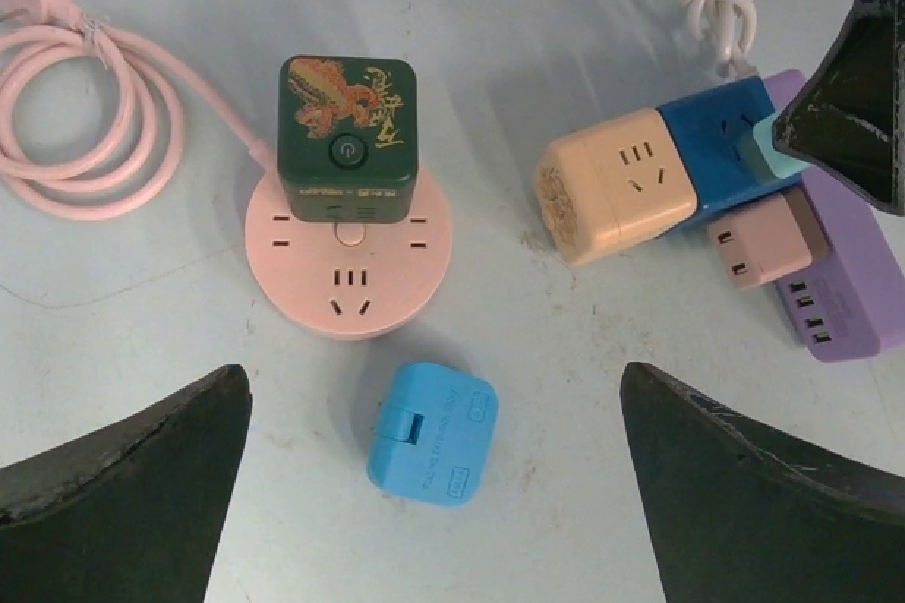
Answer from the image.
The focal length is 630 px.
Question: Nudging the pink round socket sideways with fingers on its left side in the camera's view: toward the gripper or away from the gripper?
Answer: toward the gripper

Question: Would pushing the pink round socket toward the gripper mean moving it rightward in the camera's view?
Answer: yes

